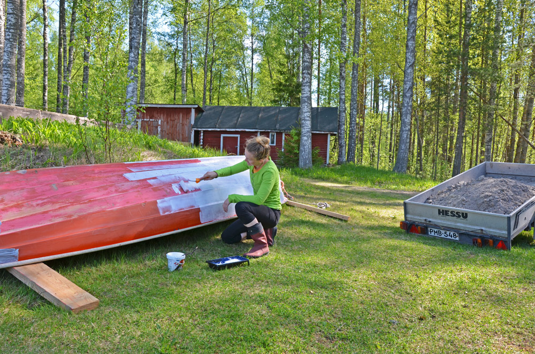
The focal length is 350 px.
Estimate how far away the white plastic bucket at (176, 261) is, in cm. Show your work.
Edge pixels: (172, 251), (172, 271)
Actual size: about 20.7 cm
Size in pixels = 271 - 251 = 20 px
Depth = focal length * actual size / size in pixels = 350 * 20.7 / 20 = 362.2 cm
